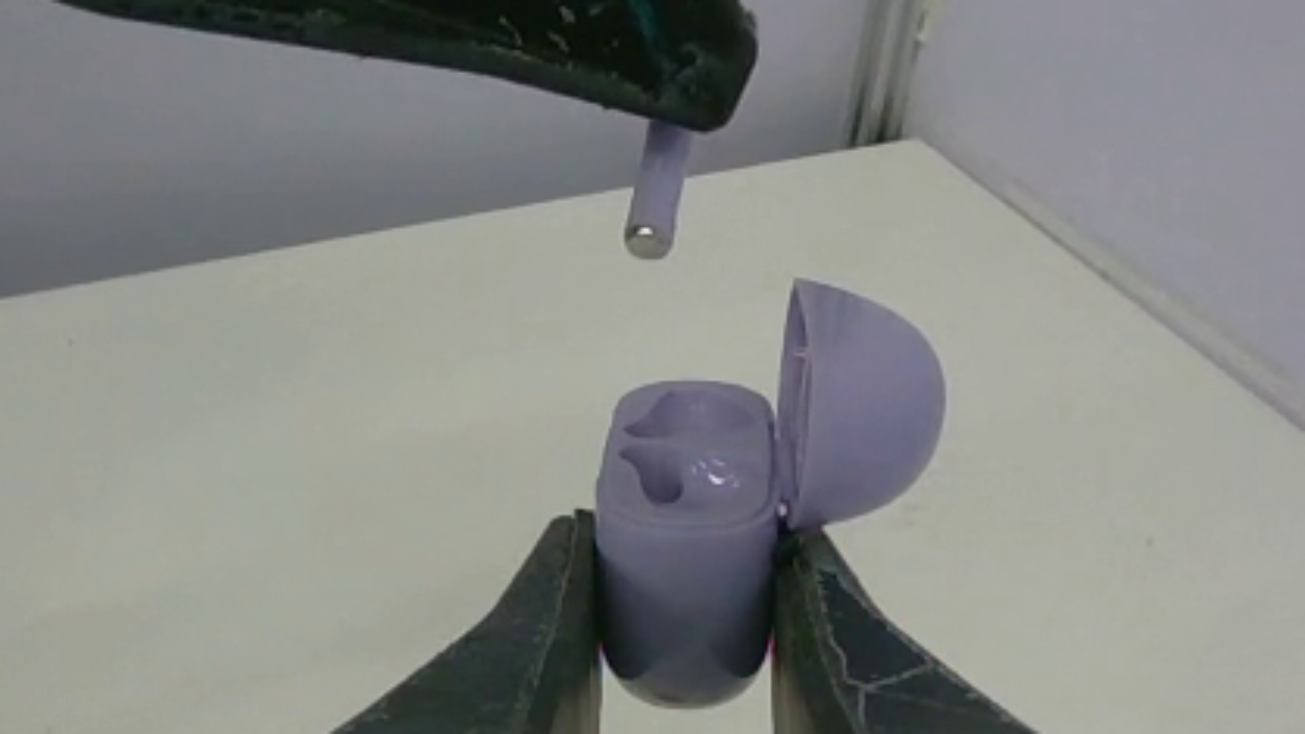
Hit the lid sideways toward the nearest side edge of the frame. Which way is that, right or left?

Right.

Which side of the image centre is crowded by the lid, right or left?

Right.

